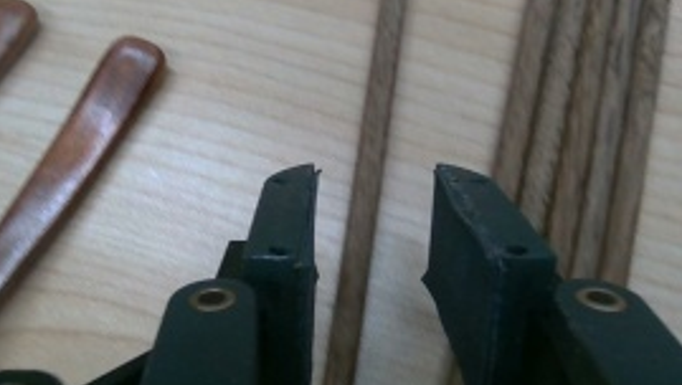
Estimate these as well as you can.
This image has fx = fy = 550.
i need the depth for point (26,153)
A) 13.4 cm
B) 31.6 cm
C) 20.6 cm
A
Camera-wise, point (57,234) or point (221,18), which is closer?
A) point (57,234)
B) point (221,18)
A
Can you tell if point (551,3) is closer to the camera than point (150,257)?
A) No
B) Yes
A
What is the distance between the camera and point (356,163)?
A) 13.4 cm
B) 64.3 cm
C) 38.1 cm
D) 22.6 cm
A
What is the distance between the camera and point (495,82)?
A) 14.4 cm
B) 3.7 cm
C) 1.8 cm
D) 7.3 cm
A
